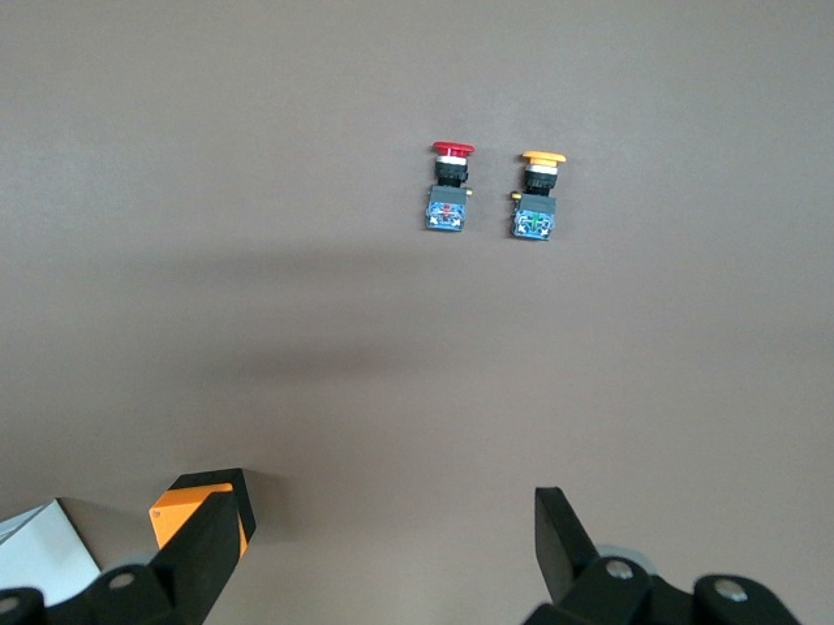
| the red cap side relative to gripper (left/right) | right |
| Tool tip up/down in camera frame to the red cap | up |
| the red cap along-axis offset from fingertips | 302 millimetres |
